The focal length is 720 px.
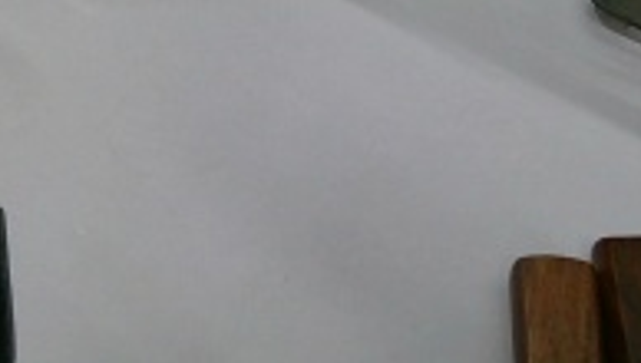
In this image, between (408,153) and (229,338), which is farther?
(408,153)

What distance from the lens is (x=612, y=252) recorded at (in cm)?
14.6

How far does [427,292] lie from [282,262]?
3.2 cm

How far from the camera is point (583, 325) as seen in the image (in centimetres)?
13.5

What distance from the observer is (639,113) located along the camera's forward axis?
0.181 m

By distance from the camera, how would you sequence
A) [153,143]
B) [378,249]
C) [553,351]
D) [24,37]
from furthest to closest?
[24,37]
[153,143]
[378,249]
[553,351]

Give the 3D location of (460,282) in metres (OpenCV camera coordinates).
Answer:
(0.029, 0.021, 0.153)

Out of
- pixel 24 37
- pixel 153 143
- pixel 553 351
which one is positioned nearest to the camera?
pixel 553 351

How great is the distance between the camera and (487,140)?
0.178 meters

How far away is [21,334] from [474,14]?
0.481ft

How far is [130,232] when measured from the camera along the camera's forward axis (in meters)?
0.165

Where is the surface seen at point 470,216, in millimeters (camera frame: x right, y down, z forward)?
(33, 8, 164)

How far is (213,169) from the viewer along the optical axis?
0.176m

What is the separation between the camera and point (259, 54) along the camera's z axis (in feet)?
0.664

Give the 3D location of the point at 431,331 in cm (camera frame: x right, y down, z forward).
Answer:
(2.2, 3.0, 14.6)

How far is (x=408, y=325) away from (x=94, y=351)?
65 mm

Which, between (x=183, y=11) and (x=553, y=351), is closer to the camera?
(x=553, y=351)

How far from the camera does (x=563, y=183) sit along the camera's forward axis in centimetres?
16.9

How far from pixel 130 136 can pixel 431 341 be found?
0.304ft

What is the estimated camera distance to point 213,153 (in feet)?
0.589

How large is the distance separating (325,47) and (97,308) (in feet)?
0.315

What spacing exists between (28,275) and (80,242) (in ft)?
0.045

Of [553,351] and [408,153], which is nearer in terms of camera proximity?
[553,351]
